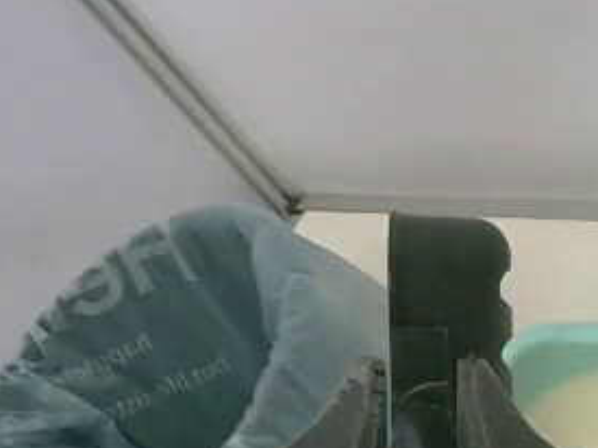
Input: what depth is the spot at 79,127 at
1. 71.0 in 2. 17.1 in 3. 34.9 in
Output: 3
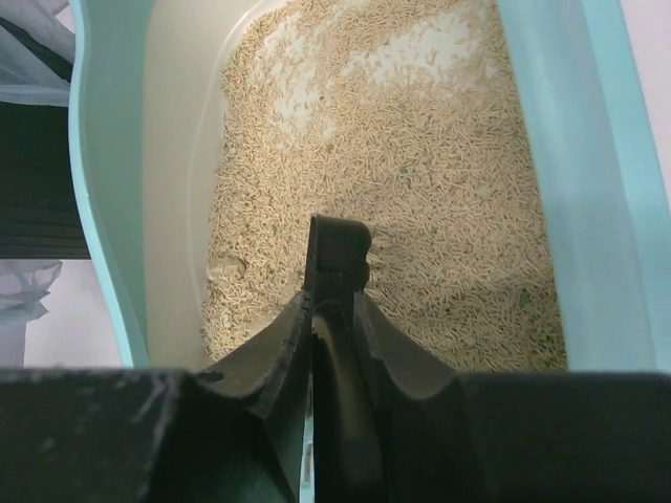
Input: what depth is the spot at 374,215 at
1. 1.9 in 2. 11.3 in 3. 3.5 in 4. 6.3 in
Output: 2
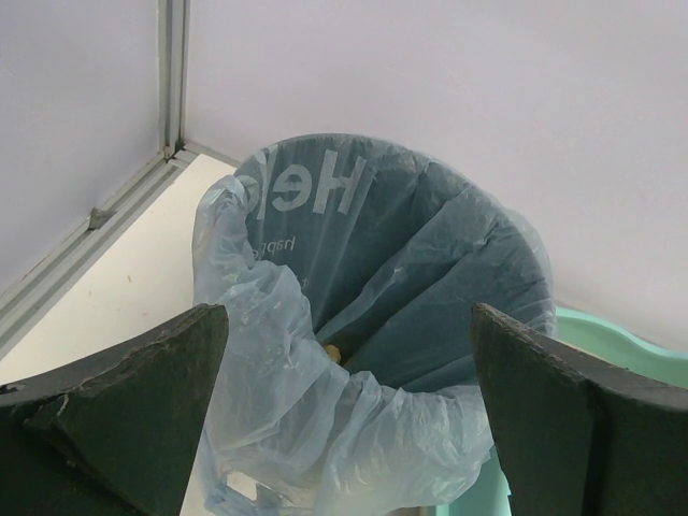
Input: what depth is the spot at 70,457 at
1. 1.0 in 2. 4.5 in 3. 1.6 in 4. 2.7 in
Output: 4
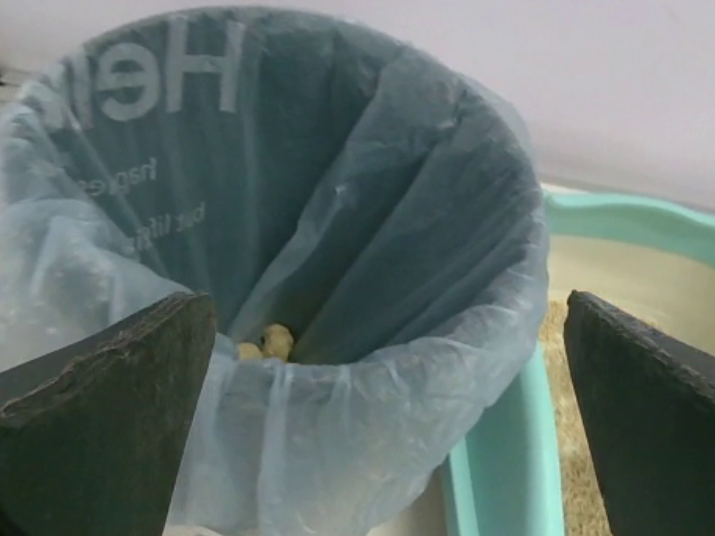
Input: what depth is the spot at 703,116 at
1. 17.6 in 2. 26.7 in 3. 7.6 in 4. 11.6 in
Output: 2
